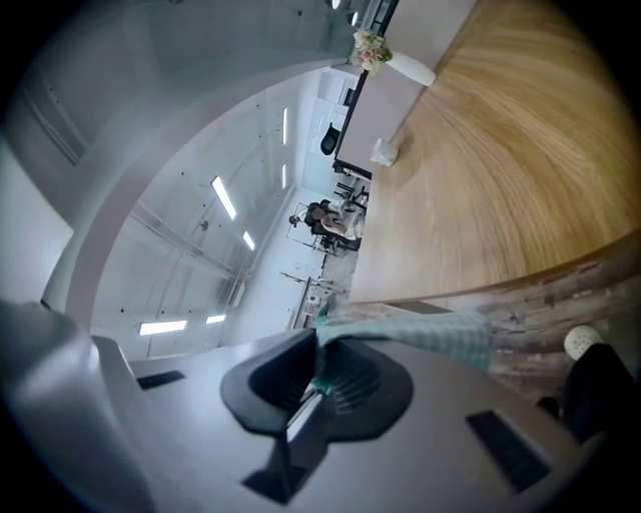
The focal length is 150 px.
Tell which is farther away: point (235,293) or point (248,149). point (235,293)
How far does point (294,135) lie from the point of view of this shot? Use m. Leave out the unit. 4.41
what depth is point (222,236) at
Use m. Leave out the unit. 3.95
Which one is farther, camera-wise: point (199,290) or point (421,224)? point (199,290)
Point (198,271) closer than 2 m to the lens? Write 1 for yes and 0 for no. 0
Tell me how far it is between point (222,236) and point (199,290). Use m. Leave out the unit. 1.63
